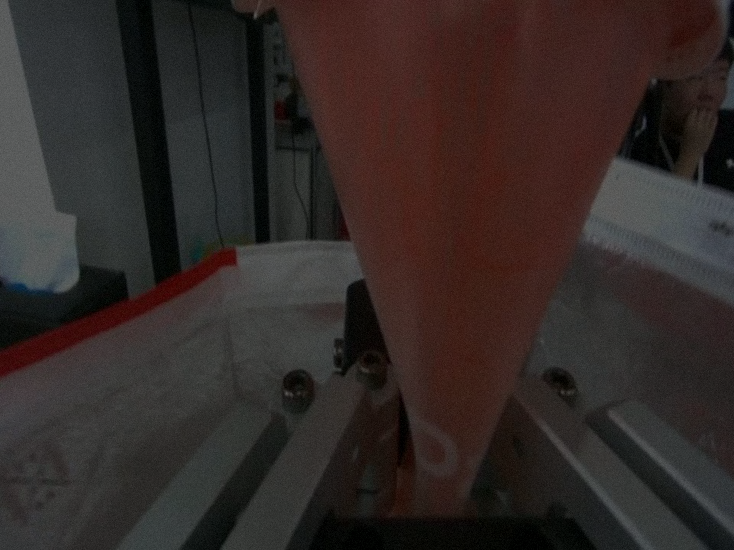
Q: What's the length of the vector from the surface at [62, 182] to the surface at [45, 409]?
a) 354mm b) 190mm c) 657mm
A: c
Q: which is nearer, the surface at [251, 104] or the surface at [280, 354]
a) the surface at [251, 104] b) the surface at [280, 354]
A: b
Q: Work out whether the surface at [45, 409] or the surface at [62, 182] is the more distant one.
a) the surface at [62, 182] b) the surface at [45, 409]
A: a
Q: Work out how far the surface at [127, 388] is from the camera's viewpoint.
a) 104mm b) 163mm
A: b
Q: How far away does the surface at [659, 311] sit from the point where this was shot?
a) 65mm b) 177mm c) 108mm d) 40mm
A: b
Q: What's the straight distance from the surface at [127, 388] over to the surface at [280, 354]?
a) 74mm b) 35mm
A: a
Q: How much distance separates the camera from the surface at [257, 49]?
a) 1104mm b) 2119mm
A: a
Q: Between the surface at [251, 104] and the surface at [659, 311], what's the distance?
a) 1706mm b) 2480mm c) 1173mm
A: c
